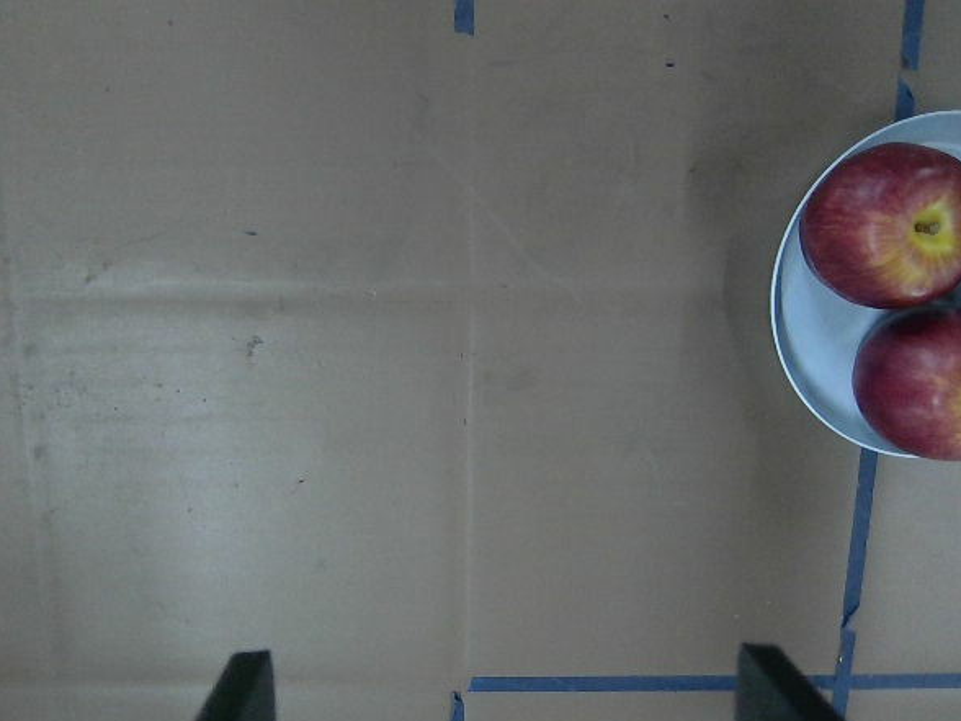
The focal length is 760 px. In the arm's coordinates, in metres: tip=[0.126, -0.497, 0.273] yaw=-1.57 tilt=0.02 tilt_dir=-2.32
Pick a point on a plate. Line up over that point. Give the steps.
Plate: pixel (821, 327)
Where the gripper would land: (461, 439)
Error right in the picture ≈ 0.196 m
Error up in the picture ≈ 0.059 m
Picture right, in the arm's axes = (cos(yaw), sin(yaw)) = (cos(-1.57), sin(-1.57)) = (0.001, -1.000)
Picture up, in the arm's axes = (-sin(yaw), cos(yaw)) = (1.000, 0.001)
Move = error right × picture right + error up × picture up = 0.196 × (0.001, -1.000) + 0.059 × (1.000, 0.001) = (0.059, -0.196) m
Goal = tip + move = (0.126, -0.497) + (0.059, -0.196) = (0.185, -0.693) m
Distance to move = √(0.059² + (-0.196)²) = 0.205 m
Lined up before the move (within 0.02 m)? 0.205 ≥ 0.02, so no
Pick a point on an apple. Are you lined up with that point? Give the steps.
Apple: pixel (883, 221)
Where the gripper would land: (461, 439)
Error right in the picture ≈ 0.191 m
Error up in the picture ≈ 0.109 m
Picture right, in the arm's axes = (cos(yaw), sin(yaw)) = (cos(-1.57), sin(-1.57)) = (0.001, -1.000)
Picture up, in the arm's axes = (-sin(yaw), cos(yaw)) = (1.000, 0.001)
Move = error right × picture right + error up × picture up = 0.191 × (0.001, -1.000) + 0.109 × (1.000, 0.001) = (0.109, -0.191) m
Goal = tip + move = (0.126, -0.497) + (0.109, -0.191) = (0.235, -0.688) m
Distance to move = √(0.109² + (-0.191)²) = 0.220 m
Lined up (within 0.02 m)? 0.220 ≥ 0.02, so no
